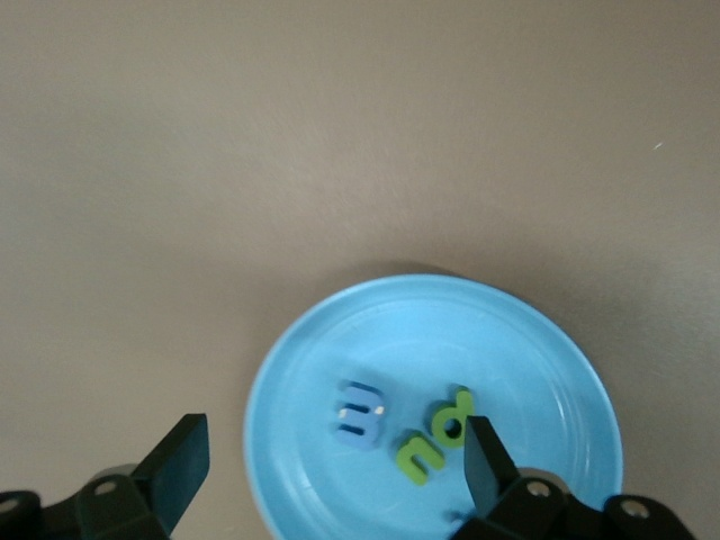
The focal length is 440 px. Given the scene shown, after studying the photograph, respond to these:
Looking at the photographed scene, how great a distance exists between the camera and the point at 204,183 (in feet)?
0.859

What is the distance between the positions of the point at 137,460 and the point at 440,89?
30.2cm

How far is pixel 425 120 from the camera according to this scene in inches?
9.35

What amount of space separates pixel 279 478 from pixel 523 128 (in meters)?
0.241

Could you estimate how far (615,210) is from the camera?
8.92 inches

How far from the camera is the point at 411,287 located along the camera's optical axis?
0.751ft

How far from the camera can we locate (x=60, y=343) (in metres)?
0.290

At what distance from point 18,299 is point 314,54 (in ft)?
0.832

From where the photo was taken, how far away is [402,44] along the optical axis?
0.771 ft

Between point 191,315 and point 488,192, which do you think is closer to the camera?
point 488,192

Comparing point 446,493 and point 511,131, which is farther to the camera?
point 446,493

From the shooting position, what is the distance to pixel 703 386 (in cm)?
22.9

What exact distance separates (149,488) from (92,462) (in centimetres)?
23.6

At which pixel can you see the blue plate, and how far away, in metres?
[548,365], 0.225 metres

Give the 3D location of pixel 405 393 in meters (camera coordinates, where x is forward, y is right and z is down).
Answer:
(0.249, 0.024, 0.068)

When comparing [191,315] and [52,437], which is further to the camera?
[52,437]

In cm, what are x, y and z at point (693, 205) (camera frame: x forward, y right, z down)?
(22.0, 16.8, -3.5)

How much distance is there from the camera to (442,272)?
0.245m
